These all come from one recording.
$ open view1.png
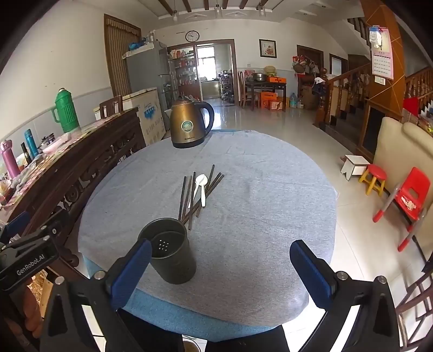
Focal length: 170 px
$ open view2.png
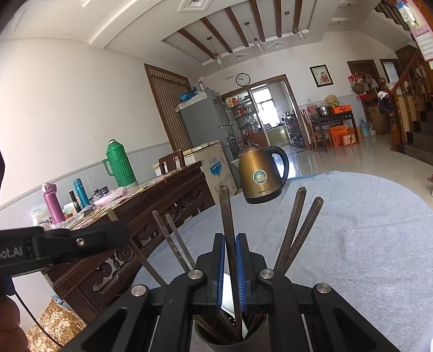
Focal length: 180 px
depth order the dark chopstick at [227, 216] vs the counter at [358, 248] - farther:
the counter
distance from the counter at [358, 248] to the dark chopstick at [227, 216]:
33.3cm
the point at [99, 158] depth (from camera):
155.1cm
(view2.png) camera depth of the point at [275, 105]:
455.5cm
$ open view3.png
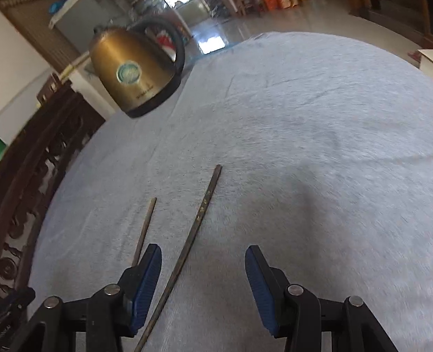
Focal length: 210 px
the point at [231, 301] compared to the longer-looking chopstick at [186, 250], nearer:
the point at [231, 301]
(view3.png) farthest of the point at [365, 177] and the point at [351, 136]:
the point at [351, 136]
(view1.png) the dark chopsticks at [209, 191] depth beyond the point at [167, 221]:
21.1cm
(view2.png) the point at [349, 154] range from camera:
268.1cm
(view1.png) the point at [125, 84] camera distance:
212.5cm
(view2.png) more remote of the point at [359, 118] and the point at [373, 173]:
the point at [359, 118]
